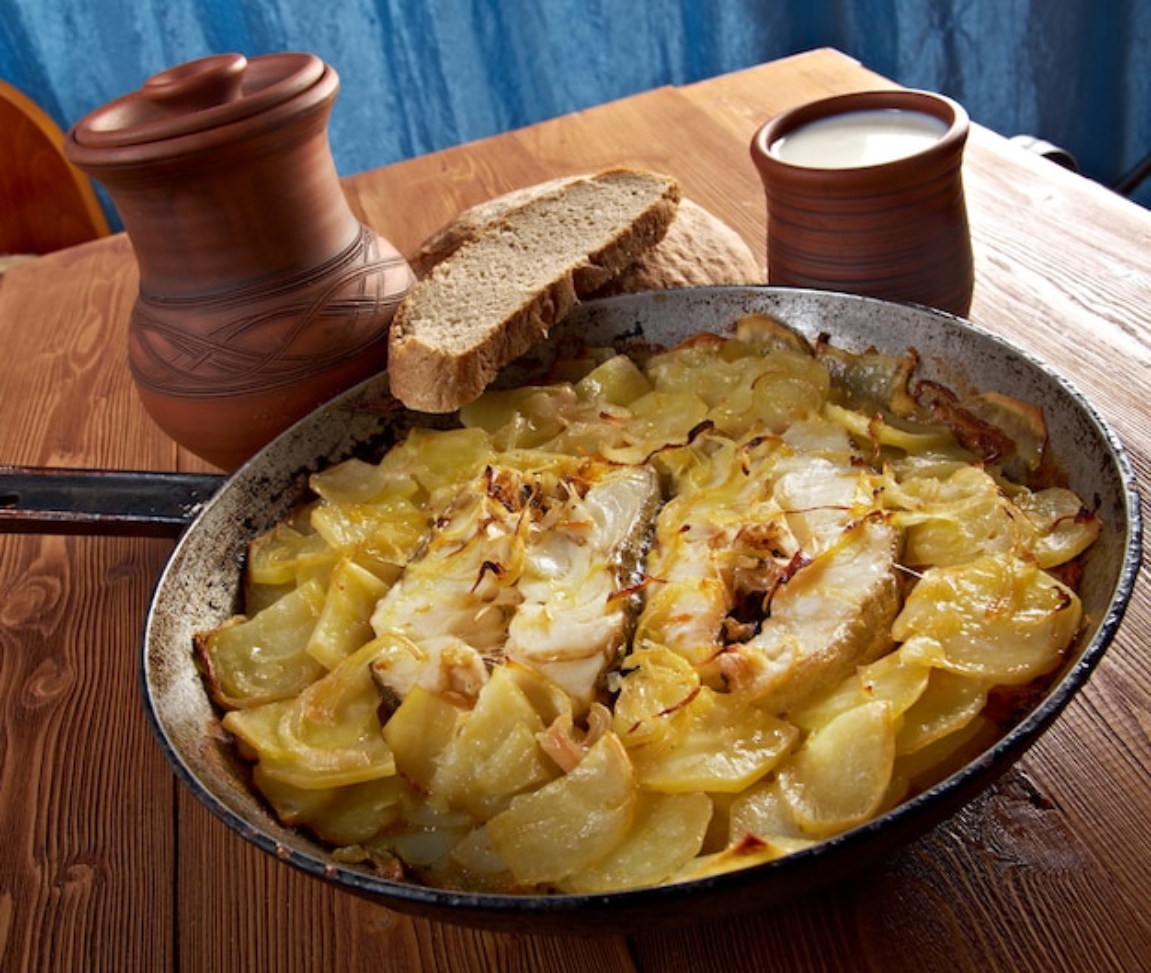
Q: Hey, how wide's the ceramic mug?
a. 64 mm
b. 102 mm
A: b
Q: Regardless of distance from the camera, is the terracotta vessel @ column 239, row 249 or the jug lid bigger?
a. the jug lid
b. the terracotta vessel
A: b
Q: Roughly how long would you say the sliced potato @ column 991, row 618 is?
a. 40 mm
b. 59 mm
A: b
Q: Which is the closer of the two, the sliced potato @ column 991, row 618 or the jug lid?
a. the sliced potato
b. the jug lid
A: a
